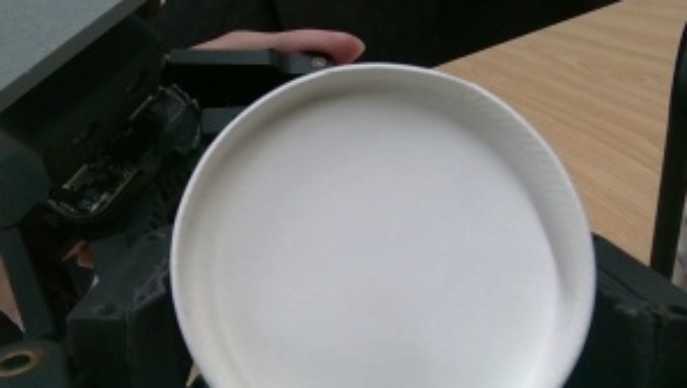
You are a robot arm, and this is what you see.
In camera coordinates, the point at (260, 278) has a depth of 7.3 cm.
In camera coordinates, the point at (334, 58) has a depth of 17.3 cm.
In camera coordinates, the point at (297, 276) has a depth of 7.4 cm.
